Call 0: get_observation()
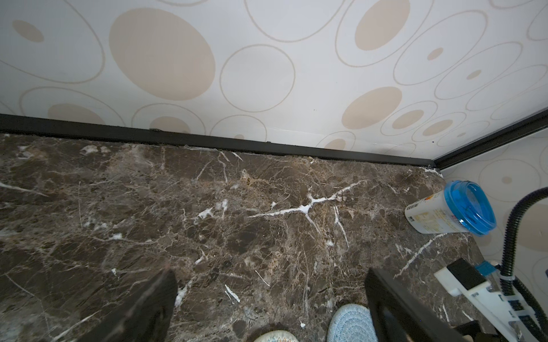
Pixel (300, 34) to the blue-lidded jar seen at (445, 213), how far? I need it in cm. 38.4
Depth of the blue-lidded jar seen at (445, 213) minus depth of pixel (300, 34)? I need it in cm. 13.4
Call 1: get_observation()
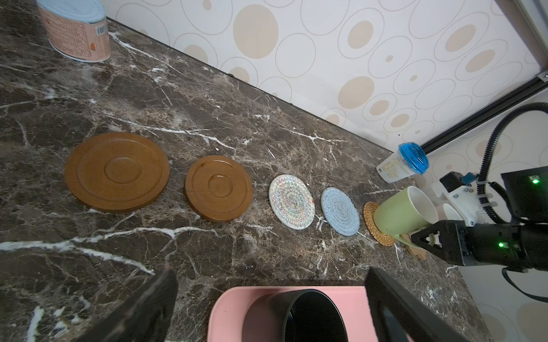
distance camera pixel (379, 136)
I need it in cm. 73.9
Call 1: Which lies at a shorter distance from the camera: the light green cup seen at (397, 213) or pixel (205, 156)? pixel (205, 156)
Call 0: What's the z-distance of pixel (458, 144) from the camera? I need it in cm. 54.2
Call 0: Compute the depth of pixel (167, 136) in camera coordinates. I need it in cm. 29.8
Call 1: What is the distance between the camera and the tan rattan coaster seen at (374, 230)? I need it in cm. 45.4
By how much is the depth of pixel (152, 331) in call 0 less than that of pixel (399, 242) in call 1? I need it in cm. 41.1
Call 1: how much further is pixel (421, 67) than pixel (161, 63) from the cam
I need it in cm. 14.6
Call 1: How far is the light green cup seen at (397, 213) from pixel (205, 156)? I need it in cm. 40.9
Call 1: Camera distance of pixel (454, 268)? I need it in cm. 56.1
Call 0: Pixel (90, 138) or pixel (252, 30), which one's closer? pixel (252, 30)
